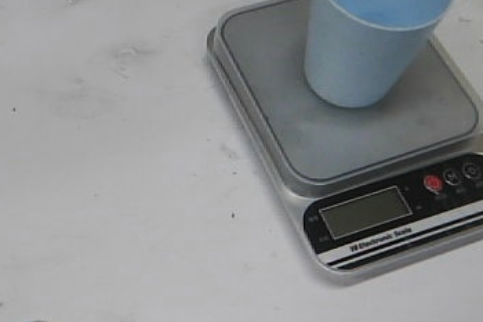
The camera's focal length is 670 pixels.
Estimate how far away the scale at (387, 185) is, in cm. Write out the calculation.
True span: about 14.7 cm
Opposite edges: (267, 170), (459, 73)
Span in pixels = sqrt((459 - 267)^2 + (170 - 73)^2) = 215 px
Depth = focal length * true span / span in pixels = 670 * 14.7 / 215 = 45.8 cm
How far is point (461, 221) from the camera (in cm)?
41.5
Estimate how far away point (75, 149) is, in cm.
44.3
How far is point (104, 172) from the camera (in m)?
0.436
